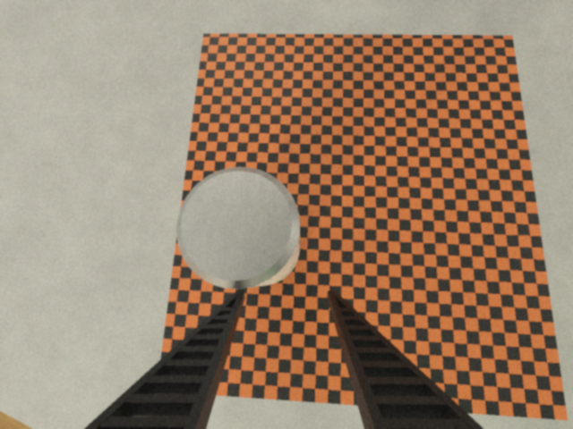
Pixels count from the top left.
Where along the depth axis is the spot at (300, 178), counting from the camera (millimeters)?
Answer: Maybe 284mm.
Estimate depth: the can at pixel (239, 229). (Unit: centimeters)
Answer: Around 15.1cm.
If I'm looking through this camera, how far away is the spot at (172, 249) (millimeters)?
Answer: Estimated at 274mm.
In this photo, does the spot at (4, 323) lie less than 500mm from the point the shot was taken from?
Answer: Yes
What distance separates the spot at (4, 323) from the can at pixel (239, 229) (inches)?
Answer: Close to 10.8in.
